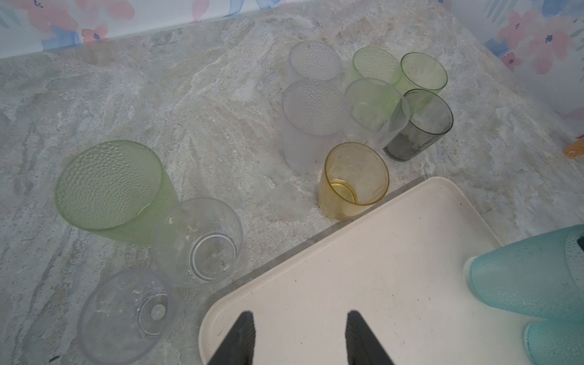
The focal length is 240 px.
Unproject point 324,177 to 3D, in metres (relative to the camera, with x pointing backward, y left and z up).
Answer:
(-0.253, -0.035, 0.005)

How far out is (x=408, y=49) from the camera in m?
0.494

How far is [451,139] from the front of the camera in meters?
0.402

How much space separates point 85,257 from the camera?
10.52 inches

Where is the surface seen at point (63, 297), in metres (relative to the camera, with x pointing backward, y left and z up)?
(-0.250, 0.230, -0.108)

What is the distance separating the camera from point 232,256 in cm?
28.2

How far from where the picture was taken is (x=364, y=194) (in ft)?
1.019

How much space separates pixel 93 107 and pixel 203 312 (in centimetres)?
30.6

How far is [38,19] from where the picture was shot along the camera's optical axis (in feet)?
1.222

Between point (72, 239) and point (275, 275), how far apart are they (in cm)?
22.6

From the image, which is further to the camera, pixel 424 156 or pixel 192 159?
pixel 424 156

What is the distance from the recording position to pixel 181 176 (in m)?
0.320

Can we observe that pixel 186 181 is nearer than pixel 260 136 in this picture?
Yes

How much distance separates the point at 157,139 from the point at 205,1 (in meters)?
0.287

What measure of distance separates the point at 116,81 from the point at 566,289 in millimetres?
572

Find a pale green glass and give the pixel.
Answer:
(112, 189)

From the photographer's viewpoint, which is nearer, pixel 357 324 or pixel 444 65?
pixel 357 324

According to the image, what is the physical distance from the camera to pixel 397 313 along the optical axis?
27.1 cm
